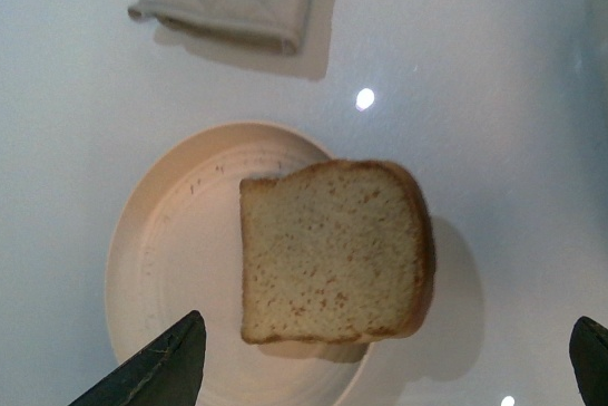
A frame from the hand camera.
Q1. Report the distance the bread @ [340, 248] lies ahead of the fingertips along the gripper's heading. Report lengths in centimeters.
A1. 14.6 cm more.

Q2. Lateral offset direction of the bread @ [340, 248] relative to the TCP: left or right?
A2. Hmm, left.

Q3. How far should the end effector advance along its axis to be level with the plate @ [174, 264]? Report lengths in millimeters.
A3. 209 mm.

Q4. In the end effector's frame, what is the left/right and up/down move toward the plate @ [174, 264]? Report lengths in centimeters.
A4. The alignment correction needed for the plate @ [174, 264] in the gripper's frame is 14.7 cm to the left and 12.7 cm down.

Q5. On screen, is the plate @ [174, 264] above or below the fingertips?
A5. The plate @ [174, 264] appears above the fingertips in the frame.

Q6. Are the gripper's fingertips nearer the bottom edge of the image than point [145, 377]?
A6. No.

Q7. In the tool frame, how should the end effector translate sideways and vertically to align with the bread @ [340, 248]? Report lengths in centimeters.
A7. Shift 1.5 cm to the left and 7.1 cm down.

